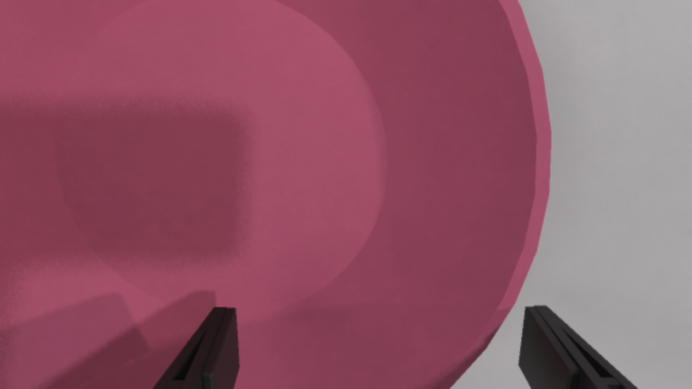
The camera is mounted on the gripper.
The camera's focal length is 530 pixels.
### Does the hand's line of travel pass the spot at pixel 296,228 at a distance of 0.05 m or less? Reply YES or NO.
YES.

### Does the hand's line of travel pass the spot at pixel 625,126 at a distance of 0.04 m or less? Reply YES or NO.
NO.

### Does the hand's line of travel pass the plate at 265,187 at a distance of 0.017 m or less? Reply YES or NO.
NO.

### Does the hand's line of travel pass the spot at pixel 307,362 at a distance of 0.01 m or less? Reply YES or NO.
NO.

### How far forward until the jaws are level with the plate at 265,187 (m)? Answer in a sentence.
The plate at 265,187 is 0.02 m ahead.

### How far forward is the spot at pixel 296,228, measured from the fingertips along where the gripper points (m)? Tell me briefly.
Around 0.02 m to go.

